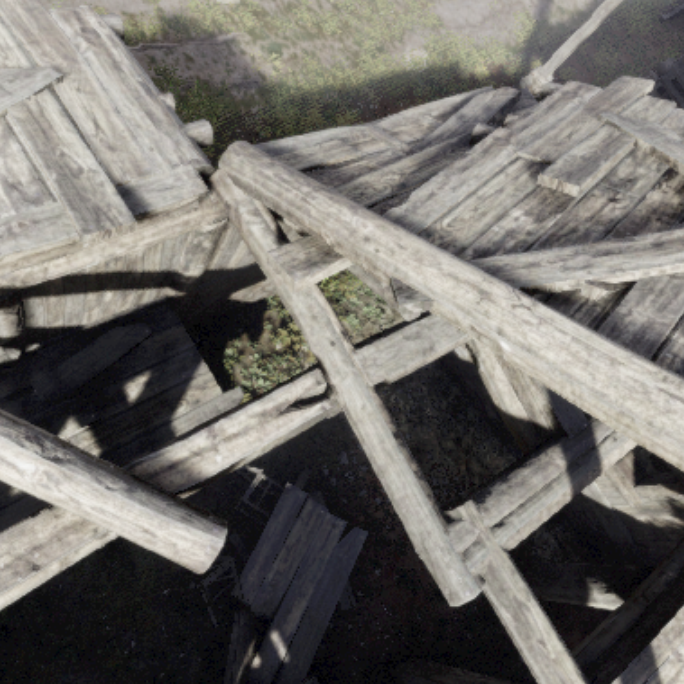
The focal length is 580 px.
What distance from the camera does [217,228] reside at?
6.66 meters

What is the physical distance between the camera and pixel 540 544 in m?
10.9

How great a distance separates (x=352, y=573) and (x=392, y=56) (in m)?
13.4

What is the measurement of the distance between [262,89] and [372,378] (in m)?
10.6

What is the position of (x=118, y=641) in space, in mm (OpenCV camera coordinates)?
(-3146, 4191, 7763)

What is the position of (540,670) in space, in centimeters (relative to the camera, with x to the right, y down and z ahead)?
(186, 312, 553)

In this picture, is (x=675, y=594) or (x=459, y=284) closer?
(x=459, y=284)

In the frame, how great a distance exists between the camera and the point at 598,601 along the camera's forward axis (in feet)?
25.7

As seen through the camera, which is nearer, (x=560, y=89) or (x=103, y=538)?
(x=103, y=538)

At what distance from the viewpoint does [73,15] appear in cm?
638

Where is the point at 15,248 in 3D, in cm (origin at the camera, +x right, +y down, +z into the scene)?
(-282, -80, 480)

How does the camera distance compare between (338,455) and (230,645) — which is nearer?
(230,645)

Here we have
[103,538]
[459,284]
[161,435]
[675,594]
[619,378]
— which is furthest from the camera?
[161,435]

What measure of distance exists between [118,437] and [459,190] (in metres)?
5.22

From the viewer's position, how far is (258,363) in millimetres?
10792

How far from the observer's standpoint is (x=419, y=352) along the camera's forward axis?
607 cm

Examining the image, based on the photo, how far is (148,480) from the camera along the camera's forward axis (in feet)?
15.0

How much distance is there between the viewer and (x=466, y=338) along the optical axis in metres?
7.03

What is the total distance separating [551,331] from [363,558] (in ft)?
22.7

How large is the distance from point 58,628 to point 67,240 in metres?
5.65

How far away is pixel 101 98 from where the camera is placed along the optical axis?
5827mm

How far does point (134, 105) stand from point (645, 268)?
502 centimetres

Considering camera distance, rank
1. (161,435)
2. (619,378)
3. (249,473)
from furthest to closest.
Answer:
(249,473), (161,435), (619,378)
